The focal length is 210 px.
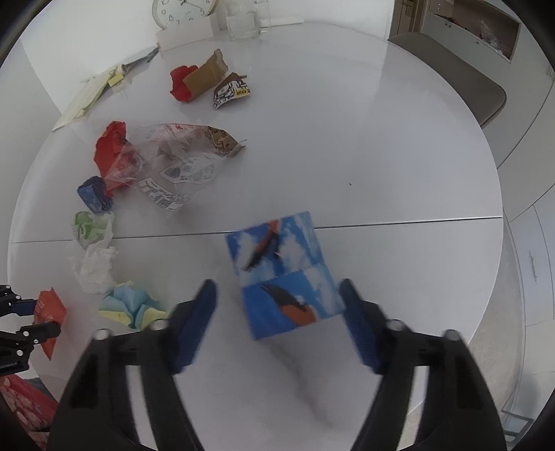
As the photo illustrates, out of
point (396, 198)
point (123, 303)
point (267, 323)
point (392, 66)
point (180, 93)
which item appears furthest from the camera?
point (392, 66)

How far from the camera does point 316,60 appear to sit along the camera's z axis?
0.985 ft

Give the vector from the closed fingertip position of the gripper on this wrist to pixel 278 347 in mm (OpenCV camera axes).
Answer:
(0, 44, 0)

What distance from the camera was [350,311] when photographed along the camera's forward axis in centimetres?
9.6

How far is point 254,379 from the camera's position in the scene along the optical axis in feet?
0.40

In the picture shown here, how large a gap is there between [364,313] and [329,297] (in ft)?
0.08

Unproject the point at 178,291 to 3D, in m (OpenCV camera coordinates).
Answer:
(-0.076, 0.049, 0.149)

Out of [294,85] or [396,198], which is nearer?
[396,198]

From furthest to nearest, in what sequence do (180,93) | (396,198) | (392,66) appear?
(392,66) → (180,93) → (396,198)

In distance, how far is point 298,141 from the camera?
204mm

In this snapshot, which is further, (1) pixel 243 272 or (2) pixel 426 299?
(2) pixel 426 299

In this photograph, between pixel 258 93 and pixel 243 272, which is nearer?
pixel 243 272

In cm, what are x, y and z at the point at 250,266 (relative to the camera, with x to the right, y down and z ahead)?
(-1.4, 2.0, 11.1)

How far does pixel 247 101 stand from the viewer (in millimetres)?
243

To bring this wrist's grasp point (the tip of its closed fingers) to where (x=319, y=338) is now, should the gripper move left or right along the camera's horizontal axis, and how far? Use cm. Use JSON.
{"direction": "right", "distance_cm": 2.8}

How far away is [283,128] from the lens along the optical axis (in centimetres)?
21.4

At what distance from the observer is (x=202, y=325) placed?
3.55 inches

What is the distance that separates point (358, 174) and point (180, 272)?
17.6 cm

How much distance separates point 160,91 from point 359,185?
0.38 m

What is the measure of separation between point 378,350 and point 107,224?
24.4 cm

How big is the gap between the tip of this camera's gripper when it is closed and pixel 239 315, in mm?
38

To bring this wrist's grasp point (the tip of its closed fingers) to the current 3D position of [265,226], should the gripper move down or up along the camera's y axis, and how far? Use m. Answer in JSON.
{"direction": "up", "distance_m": 0.038}

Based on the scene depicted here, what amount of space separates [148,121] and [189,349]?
1.044ft

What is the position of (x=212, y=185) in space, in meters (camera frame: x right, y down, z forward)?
(-0.058, -0.039, 0.188)

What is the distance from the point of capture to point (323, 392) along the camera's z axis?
11.3cm

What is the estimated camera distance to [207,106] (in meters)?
0.25

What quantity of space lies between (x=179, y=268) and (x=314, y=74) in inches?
13.00
